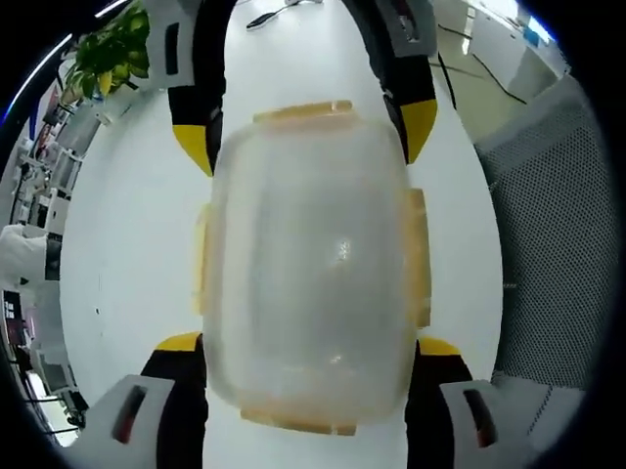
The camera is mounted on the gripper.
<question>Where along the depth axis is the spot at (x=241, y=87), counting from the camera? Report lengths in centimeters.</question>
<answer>23.2 cm</answer>
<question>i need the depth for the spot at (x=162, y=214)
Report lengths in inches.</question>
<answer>8.4 in</answer>
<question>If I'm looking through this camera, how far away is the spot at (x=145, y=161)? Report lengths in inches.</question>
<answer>9.9 in</answer>
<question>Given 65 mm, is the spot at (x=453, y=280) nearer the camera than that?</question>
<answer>no</answer>
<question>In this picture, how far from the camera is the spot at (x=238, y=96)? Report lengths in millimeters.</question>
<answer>228 mm</answer>
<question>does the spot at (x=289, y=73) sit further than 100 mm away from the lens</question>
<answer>yes</answer>
